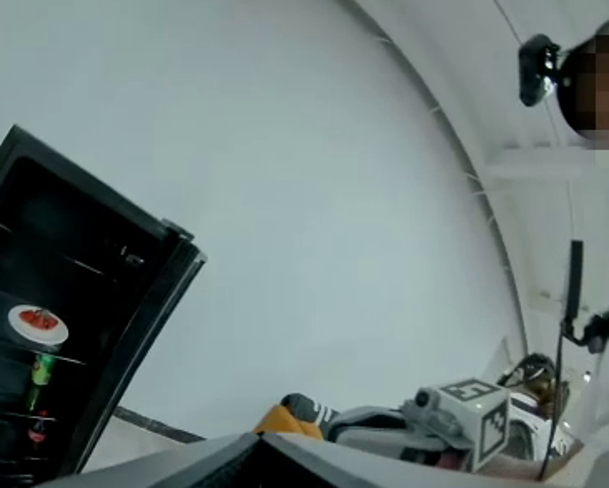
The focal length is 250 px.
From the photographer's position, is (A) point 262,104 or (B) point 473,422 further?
(A) point 262,104

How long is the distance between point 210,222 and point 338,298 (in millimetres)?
805

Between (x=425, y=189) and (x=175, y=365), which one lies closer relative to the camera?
(x=175, y=365)

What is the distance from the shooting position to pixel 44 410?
14.67 inches

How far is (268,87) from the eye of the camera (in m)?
1.138

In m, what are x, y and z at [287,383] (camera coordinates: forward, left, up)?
(1.332, 0.085, -0.823)

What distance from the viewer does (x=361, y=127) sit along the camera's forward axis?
4.516 ft

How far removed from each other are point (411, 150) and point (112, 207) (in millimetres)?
1610

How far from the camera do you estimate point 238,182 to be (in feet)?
3.669

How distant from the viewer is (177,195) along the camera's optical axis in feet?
3.290

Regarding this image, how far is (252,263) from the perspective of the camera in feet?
3.869

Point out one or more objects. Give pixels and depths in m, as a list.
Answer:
- plate (39,323): 0.378 m

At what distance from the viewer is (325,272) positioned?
135.6cm

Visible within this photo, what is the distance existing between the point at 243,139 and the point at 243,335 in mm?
942

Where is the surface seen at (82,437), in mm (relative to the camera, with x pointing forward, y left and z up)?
(343, 543, -446)

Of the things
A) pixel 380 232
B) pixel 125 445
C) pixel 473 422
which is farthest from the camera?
pixel 380 232

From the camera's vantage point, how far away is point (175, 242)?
1.478ft

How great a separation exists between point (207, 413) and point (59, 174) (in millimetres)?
1392
